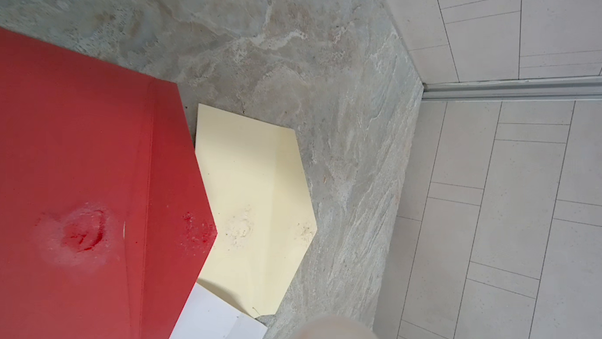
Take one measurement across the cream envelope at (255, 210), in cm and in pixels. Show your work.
Physical span ≈ 22.1 cm
Endpoints: (254, 119), (258, 315)
Span in pixels = sqrt((258 - 254)^2 + (315 - 119)^2) = 196 px
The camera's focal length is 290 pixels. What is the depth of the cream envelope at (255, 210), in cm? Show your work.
Distance = focal length * physical span / span in pixels = 290 * 22.1 / 196 = 32.7 cm
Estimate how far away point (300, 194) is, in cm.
35.7
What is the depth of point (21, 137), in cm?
17.5
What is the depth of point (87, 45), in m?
0.195
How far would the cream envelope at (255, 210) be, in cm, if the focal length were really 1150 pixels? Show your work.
Distance = focal length * physical span / span in pixels = 1150 * 22.1 / 196 = 129.7 cm
